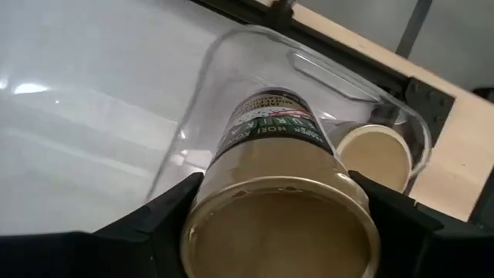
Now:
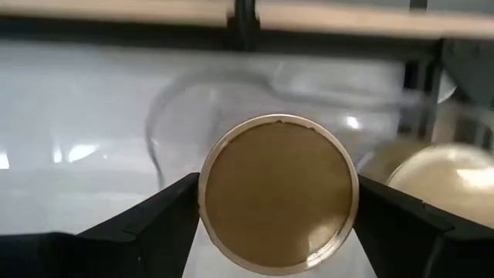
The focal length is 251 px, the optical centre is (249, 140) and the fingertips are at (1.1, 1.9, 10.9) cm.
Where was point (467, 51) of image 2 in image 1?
[423, 93]
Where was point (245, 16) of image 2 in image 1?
[285, 5]
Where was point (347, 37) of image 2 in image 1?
[350, 51]
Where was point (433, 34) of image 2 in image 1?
[406, 72]
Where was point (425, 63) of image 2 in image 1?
[395, 91]
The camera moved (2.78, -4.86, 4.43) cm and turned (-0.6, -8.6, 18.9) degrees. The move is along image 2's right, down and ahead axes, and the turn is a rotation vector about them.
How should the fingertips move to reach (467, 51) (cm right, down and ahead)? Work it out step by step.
In image 1: (423, 93)
Lens distortion: small
Without the rotation = (423, 93) rotated by (0.6, 8.6, -18.9) degrees = (456, 17)
Disparity in y = 17 − 51 = -34 px
Pixels from centre = 17 − 140 = -123 px
Depth = (focal length × move down − pixels from centre × move ahead) / disparity = (251 × (-4.86) − (-123) × 4.43) / (-34) = (-1219.86 − (-544.89)) / (-34) = -674.97 / (-34) = 19.9 cm
Right of the camera ≈ 17.5 cm
Down from the camera ≈ -7.1 cm
From the fingertips = (right, down, depth) − fingertips = (17.5, -7.1, 19.9) − (1.1, 1.9, 10.9) = (16.4, -9.0, 9.0) cm
Is that point where the fingertips would close? no
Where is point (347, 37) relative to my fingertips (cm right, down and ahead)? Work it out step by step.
In image 1: (350, 51)
Lens distortion: small
Without the rotation = (350, 51) rotated by (0.6, 8.6, -18.9) degrees = (358, 6)
Disparity in y = 6 − 37 = -31 px
Pixels from centre = 6 − 140 = -134 px
Depth = (focal length × move down − pixels from centre × move ahead) / disparity = (251 × (-4.86) − (-134) × 4.43) / (-31) = (-1219.86 − (-593.62)) / (-31) = -626.24 / (-31) = 20.2 cm
Right of the camera = (x − centre x) × depth / focal length = (347 − 249) × 20.2 / 251 = 7.9 cm
Down from the camera = (y − centre y) × depth / focal length = (37 − 140) × 20.2 / 251 = -8.3 cm
From the fingertips = (right, down, depth) − fingertips = (7.9, -8.3, 20.2) − (1.1, 1.9, 10.9) = (6.8, -10.2, 9.3) cm
Is that point where the fingertips would close? no
